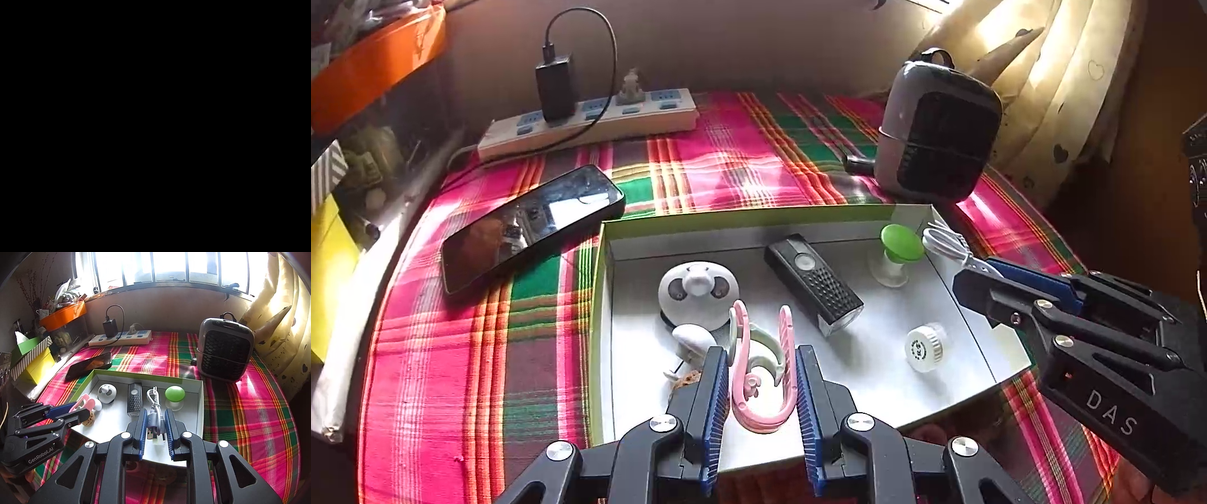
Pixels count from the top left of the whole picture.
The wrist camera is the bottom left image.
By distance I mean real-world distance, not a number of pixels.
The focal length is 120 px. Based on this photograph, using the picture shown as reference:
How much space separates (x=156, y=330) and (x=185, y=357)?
258 millimetres

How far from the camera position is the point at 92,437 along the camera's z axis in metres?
0.173

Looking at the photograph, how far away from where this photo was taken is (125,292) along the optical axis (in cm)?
40.9

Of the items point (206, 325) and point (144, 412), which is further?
point (206, 325)

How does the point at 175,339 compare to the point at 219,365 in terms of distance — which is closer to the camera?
the point at 219,365

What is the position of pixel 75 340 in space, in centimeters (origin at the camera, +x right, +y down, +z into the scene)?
(-39.5, -21.1, 48.1)

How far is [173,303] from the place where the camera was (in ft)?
1.345

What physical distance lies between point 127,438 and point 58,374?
416 mm

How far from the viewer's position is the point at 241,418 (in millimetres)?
174

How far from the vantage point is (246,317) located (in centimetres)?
30.7

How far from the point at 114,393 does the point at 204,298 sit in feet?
1.558

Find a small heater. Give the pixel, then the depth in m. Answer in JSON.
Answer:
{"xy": [223, 350], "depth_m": 0.194}

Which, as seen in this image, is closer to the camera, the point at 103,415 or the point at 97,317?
the point at 103,415

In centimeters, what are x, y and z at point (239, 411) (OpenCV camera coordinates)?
(16.5, 5.7, 18.6)

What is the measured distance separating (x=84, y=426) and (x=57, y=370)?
327mm

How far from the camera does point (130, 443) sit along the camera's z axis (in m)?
0.073

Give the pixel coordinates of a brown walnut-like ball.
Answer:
(88,420)

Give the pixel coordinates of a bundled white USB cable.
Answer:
(154,407)

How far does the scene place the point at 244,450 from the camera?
5.17 inches

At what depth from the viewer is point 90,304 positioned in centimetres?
45.7
